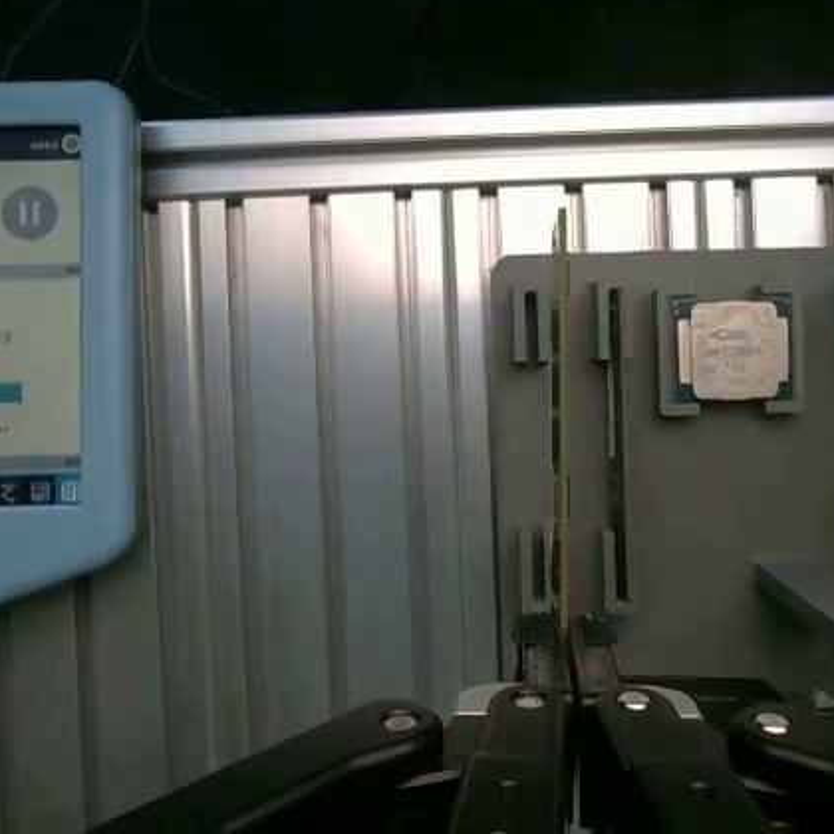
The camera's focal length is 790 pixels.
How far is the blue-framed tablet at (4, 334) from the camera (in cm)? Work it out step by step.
Actual span ≈ 22.0 cm
Opposite edges: (4, 84), (4, 600)
Span in pixels = 600 − 84 = 516 px
Distance from the camera = focal length × actual span ÷ span in pixels = 790 × 22.0 ÷ 516 = 33.7 cm
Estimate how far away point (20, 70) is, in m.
1.22
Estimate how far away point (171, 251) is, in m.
0.37
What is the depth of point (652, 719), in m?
0.10
